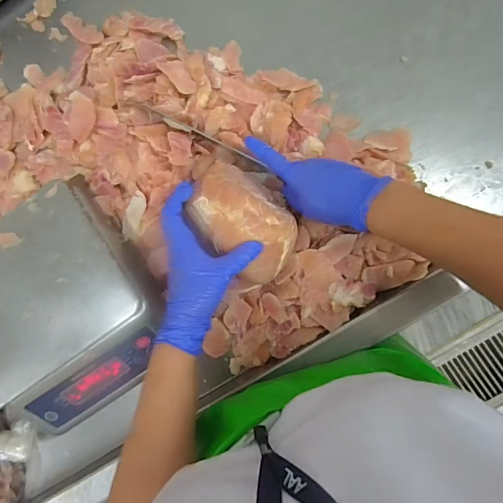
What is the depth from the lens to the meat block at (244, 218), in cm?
45.4
